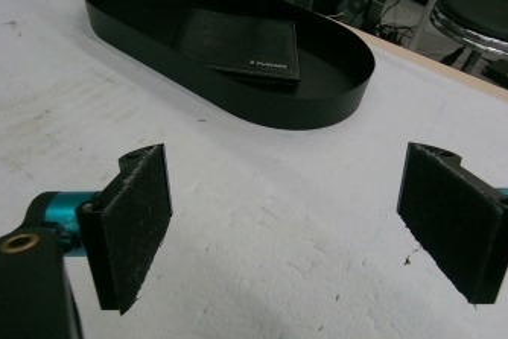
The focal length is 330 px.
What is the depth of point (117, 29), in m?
0.281
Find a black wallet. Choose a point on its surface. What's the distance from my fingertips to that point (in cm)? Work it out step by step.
Where the fingertips would meet: at (284, 201), depth ≈ 11.2 cm
Black wallet: at (244, 46), depth ≈ 29.8 cm
Ahead = object depth − fingertip depth = 29.8 − 11.2 = 18.6 cm
Right of the fingertips ≈ -2.1 cm
Down from the fingertips ≈ -12.9 cm
Distance = √(ahead² + right² + down²) = √(18.6² + (-2.1)² + (-12.9)²) = 22.7 cm
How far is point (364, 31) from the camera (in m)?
1.595
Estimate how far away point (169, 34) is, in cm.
33.0
